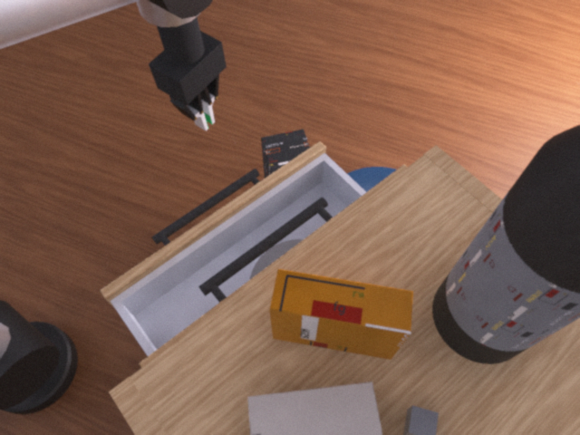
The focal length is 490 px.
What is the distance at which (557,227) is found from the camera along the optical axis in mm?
218

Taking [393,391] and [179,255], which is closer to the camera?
[393,391]

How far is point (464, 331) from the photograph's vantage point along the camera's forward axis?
0.34m

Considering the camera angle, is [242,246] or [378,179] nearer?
[242,246]

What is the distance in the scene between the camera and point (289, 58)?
1.13 m

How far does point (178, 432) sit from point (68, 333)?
0.55 meters

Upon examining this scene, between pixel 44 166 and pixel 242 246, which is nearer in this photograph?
pixel 242 246

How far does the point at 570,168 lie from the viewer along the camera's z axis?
0.21 m

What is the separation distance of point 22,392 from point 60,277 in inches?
8.91

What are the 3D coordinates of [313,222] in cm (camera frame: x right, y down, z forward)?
(2.9, 0.6, 61.6)

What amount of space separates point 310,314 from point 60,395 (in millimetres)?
615

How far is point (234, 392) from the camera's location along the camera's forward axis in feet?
1.19

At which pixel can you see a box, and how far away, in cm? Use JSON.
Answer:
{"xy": [340, 314], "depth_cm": 31.7}

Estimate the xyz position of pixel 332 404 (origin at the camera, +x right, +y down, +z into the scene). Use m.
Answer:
(0.028, 0.126, 0.330)

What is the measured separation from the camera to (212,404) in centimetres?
35.8

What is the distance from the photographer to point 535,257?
24.1cm

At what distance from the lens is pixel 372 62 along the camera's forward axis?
1.12 meters

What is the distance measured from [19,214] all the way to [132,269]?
53.9 cm
